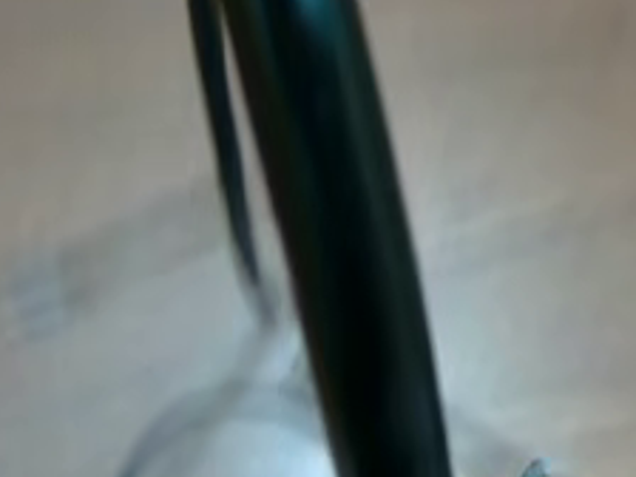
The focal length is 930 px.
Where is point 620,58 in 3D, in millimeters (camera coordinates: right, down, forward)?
(181, -108, 532)

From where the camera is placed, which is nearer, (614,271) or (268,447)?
(268,447)

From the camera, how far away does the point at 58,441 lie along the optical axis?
437mm

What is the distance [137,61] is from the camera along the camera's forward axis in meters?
0.500

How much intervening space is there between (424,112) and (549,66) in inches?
3.28

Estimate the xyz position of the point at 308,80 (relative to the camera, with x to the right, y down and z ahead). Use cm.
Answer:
(0.0, -0.9, 5.4)

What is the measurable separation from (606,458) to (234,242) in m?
0.218

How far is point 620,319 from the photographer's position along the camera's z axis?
480mm

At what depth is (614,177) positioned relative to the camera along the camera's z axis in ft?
1.662

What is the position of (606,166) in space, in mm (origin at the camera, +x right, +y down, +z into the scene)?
(164, -41, 508)

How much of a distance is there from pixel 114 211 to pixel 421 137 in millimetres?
163

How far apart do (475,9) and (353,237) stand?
502 mm

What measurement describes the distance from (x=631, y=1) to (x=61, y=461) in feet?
1.337

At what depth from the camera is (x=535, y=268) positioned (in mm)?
484

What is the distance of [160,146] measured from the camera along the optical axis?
48.7 cm

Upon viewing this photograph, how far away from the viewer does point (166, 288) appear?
1.520 ft

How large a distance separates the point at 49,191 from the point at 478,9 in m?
0.255

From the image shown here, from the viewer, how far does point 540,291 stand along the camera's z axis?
480mm

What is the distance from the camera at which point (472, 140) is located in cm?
50.5
